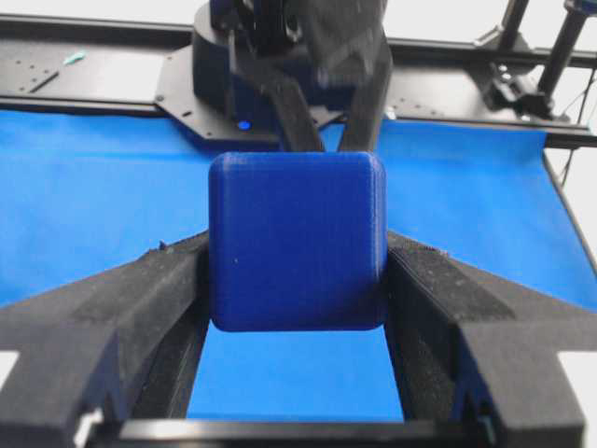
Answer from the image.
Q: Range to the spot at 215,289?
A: roughly 13 centimeters
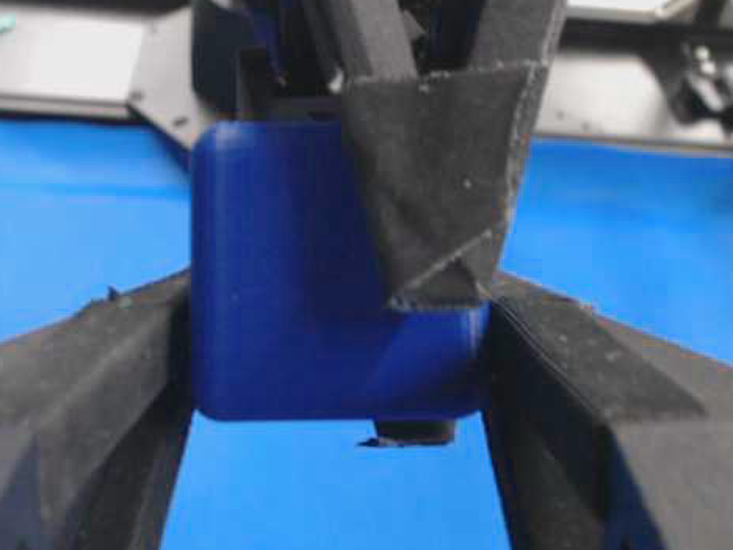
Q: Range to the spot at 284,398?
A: roughly 14 centimeters
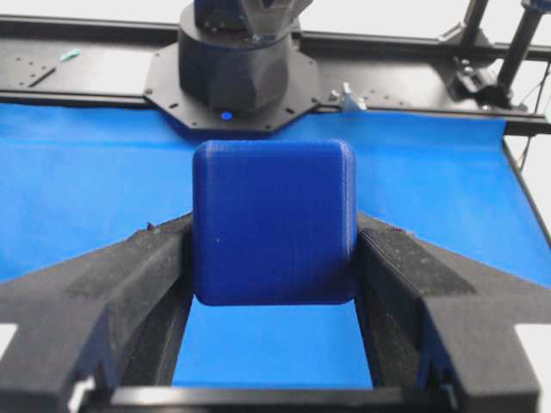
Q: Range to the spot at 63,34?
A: roughly 72 centimeters
